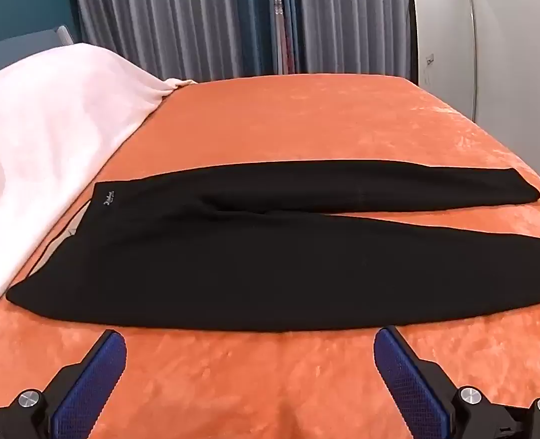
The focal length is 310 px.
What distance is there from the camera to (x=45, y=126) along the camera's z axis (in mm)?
542

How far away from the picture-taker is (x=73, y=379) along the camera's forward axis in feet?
0.222

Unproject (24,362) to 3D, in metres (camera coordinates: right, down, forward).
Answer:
(-0.256, 0.144, 0.222)

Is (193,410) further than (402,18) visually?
No

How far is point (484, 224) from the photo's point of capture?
0.317 meters

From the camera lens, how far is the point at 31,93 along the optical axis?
0.539 meters

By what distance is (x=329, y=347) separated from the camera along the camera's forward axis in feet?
0.719

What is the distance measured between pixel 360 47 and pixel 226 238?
5.823 ft

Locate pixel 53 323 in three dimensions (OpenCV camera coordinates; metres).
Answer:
(-0.238, 0.111, 0.265)

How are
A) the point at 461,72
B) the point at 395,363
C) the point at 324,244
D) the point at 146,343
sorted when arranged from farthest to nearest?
the point at 461,72 → the point at 324,244 → the point at 146,343 → the point at 395,363

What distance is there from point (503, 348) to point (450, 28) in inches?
88.33

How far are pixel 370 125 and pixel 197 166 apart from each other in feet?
1.378

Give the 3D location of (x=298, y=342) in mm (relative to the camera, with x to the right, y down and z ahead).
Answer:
(23, 94, 225)

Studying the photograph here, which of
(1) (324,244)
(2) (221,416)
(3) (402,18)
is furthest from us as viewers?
(3) (402,18)

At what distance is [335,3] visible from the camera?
1.449 m

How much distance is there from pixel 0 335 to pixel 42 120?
0.508 m

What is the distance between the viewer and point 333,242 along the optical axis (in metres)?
0.298

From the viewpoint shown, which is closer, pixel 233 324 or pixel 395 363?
pixel 395 363

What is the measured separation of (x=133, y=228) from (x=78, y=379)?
0.277 metres

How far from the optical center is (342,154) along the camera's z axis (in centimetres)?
56.5

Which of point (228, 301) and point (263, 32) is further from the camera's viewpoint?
point (263, 32)

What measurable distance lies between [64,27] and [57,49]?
35.61 inches

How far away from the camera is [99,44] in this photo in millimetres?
1628
